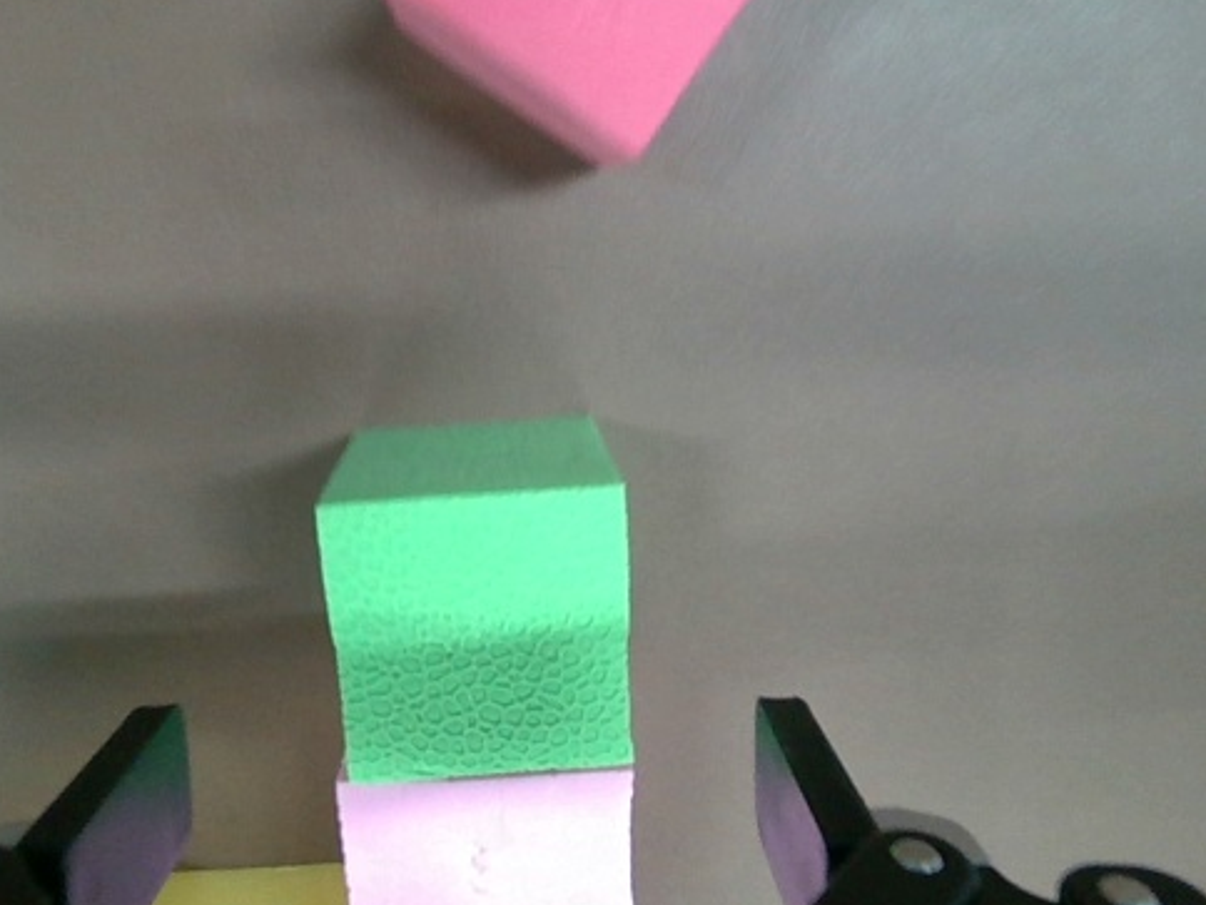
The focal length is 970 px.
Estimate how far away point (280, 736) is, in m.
0.252
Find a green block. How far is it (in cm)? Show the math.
Location: (472, 539)
Opposite edges: (330, 609), (626, 589)
Apparent size = √((626 − 330)² + (609 − 589)²) = 297 px
Actual size ≈ 5.7 cm
Distance from the camera = focal length × actual size ÷ apparent size = 970 × 5.7 ÷ 297 = 18.6 cm
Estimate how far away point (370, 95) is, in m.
0.221
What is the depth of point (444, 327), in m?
0.234
